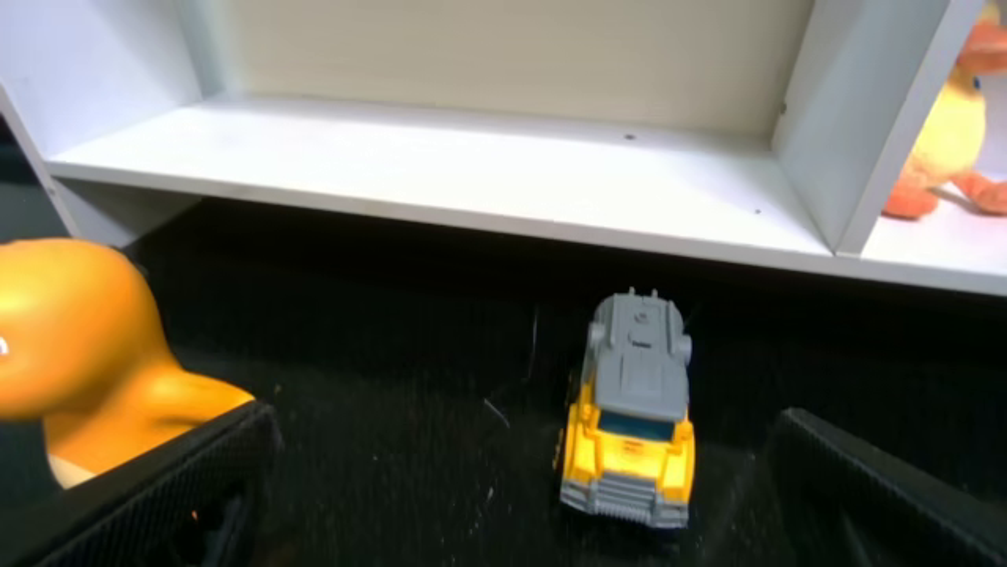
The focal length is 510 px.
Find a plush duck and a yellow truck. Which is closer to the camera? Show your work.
Plush duck: pixel (949, 142), depth ≈ 29.4 cm
Yellow truck: pixel (627, 441), depth ≈ 22.0 cm
Compare the depths: 22.0 < 29.4
Closer to the camera: yellow truck
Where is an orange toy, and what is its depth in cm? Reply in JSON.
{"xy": [92, 375], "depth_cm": 17.9}
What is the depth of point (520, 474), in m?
0.261
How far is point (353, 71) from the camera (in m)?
0.476
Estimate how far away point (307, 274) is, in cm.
40.7
